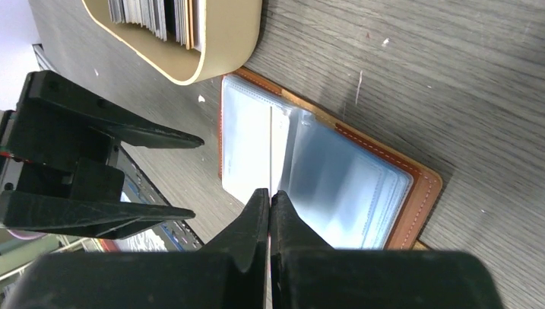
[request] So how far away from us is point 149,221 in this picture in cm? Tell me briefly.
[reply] Close to 26.8 centimetres.
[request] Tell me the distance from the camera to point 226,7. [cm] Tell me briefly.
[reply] Maybe 15.9 centimetres.
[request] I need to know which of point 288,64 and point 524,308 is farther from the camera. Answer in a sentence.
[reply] Point 288,64 is the farther one.
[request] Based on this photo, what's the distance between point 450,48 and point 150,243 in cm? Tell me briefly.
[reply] Around 55.8 centimetres.
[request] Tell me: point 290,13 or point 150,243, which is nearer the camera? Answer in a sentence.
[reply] That would be point 290,13.
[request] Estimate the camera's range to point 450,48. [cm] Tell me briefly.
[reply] Estimated at 12.2 centimetres.
